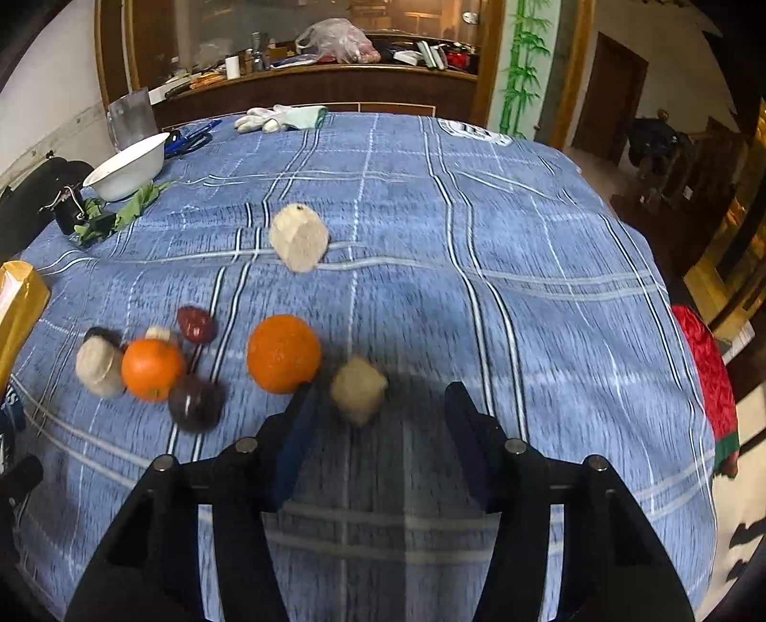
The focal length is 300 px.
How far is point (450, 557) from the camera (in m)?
0.085
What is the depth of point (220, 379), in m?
0.133
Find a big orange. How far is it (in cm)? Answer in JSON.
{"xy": [284, 353], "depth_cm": 11.4}
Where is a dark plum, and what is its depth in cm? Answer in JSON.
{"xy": [197, 402], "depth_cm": 10.6}
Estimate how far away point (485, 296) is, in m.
0.162
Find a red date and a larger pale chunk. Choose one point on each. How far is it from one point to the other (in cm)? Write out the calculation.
Red date: pixel (195, 326), depth: about 13.9 cm
Larger pale chunk: pixel (299, 238), depth: about 16.3 cm
Gap in the image plane: about 7.4 cm
Depth gap = 16.3 - 13.9 = 2.4 cm
Distance = sqrt(gap in the image plane^2 + depth gap^2) = sqrt(7.4^2 + 2.4^2) = 7.8 cm
